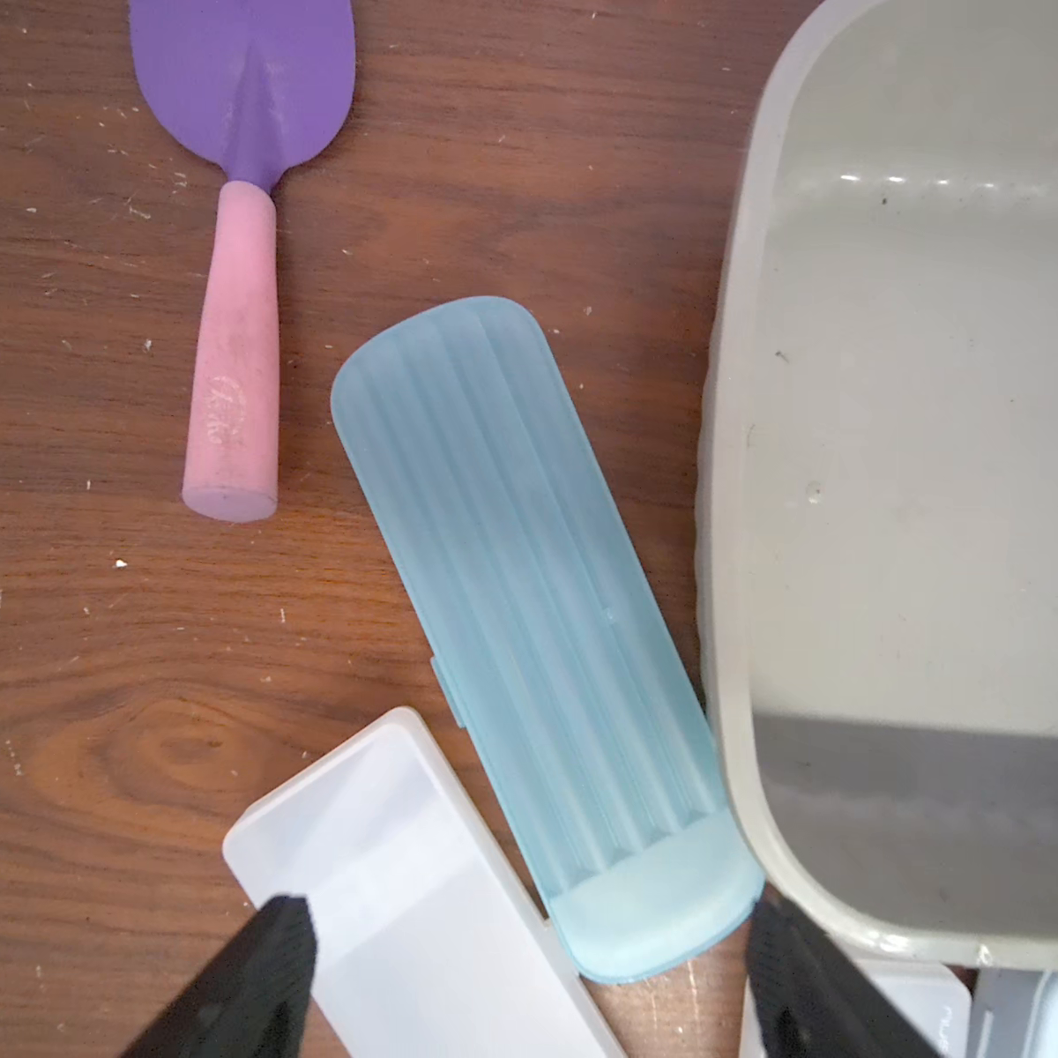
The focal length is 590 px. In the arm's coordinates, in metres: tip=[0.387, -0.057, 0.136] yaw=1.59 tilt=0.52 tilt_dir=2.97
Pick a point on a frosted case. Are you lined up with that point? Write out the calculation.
Frosted case: pixel (408, 878)
Going straight down, the gripper lands at: (497, 730)
Error right in the picture: about -0.030 m
Error up in the picture: about -0.043 m
Picture right, in the arm's axes = (cos(yaw), sin(yaw)) = (cos(1.59), sin(1.59)) = (-0.019, 1.000)
Picture up, in the arm's axes = (-sin(yaw), cos(yaw)) = (-1.000, -0.019)
Move = error right * picture right + error up * picture up = -0.030 * (-0.019, 1.000) + (-0.043) * (-1.000, -0.019) = (0.044, -0.029) m
New position = tip + move = (0.387, -0.057) + (0.044, -0.029) = (0.431, -0.086) m
Length of the move = sqrt(0.044^2 + (-0.029)^2) = 0.053 m
Lined up (within 0.02 m)? 0.053 >= 0.02, so no
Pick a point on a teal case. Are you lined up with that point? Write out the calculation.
Teal case: pixel (525, 596)
Going straight down, the gripper lands at: (497, 730)
Error right in the picture: about 0.010 m
Error up in the picture: about 0.044 m
Picture right, in the arm's axes = (cos(yaw), sin(yaw)) = (cos(1.59), sin(1.59)) = (-0.019, 1.000)
Picture up, in the arm's axes = (-sin(yaw), cos(yaw)) = (-1.000, -0.019)
Move = error right * picture right + error up * picture up = 0.010 * (-0.019, 1.000) + 0.044 * (-1.000, -0.019) = (-0.044, 0.009) m
New position = tip + move = (0.387, -0.057) + (-0.044, 0.009) = (0.343, -0.048) m
Length of the move = sqrt((-0.044)^2 + 0.009^2) = 0.045 m
Lined up (within 0.02 m)? 0.045 >= 0.02, so no
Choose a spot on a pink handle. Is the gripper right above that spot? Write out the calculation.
Pink handle: pixel (234, 366)
Going straight down, the gripper lands at: (497, 730)
Error right in the picture: about -0.082 m
Error up in the picture: about 0.112 m
Picture right, in the arm's axes = (cos(yaw), sin(yaw)) = (cos(1.59), sin(1.59)) = (-0.019, 1.000)
Picture up, in the arm's axes = (-sin(yaw), cos(yaw)) = (-1.000, -0.019)
Move = error right * picture right + error up * picture up = -0.082 * (-0.019, 1.000) + 0.112 * (-1.000, -0.019) = (-0.110, -0.084) m
New position = tip + move = (0.387, -0.057) + (-0.110, -0.084) = (0.277, -0.141) m
Length of the move = sqrt((-0.110)^2 + (-0.084)^2) = 0.138 m
Lined up (within 0.02 m)? 0.138 >= 0.02, so no
